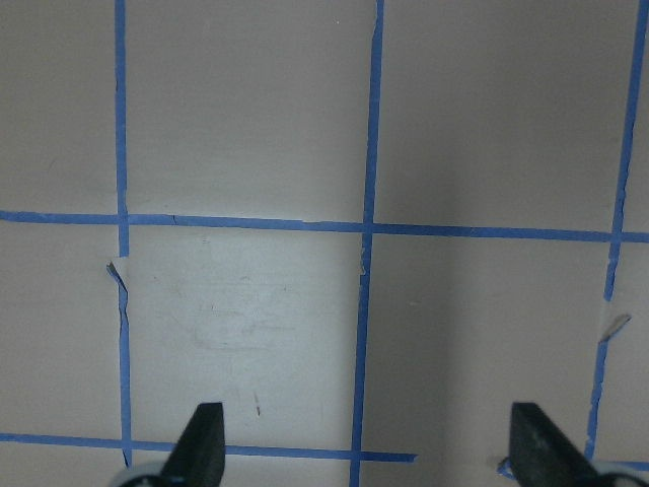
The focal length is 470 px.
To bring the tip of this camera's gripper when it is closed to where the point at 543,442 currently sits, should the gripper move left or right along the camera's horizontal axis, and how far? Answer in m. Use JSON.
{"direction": "right", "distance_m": 0.044}

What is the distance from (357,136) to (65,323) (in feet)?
1.147

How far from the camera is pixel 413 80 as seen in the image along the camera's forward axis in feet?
1.440

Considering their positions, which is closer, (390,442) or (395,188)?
(395,188)

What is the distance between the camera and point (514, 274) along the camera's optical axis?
1.519ft

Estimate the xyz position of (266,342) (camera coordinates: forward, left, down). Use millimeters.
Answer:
(477, 64, 102)

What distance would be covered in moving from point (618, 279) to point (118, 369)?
51.2 cm

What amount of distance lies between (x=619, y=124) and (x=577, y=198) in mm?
78

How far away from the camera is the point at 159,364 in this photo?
0.482m

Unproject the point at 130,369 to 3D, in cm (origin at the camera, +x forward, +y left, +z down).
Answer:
(48.4, 20.5, 13.1)

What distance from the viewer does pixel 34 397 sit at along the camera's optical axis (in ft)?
1.606

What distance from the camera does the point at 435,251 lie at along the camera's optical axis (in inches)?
18.16

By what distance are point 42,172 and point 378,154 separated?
1.078 ft

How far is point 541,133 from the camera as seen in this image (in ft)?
1.457

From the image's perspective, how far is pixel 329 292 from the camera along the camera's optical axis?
46.9cm

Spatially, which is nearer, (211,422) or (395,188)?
(211,422)

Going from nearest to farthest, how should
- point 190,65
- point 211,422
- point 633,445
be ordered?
point 211,422 < point 190,65 < point 633,445

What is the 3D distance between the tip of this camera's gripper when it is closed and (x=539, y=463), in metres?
0.057

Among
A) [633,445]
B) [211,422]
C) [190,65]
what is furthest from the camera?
[633,445]

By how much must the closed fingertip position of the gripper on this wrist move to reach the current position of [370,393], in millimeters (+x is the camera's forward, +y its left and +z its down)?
(322, -31, 96)

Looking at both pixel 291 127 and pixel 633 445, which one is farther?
pixel 633 445

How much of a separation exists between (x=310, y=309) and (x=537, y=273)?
22.8cm

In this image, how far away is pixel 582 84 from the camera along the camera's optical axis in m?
0.437

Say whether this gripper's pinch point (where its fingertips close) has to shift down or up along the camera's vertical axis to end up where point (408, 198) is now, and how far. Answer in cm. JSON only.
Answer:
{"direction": "up", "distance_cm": 10.1}

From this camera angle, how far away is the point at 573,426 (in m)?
0.483

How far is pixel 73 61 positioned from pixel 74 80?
0.018m

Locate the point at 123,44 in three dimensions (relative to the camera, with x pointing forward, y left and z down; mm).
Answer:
(440, 193, -187)
